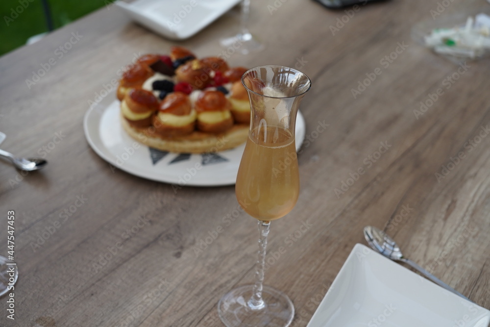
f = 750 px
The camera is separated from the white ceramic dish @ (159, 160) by 96 cm.
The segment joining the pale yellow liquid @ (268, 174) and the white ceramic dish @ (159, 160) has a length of 26 cm.
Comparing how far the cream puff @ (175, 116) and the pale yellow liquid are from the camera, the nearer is the pale yellow liquid.
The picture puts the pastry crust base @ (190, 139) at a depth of 98 cm.
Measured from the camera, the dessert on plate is 96 cm away.
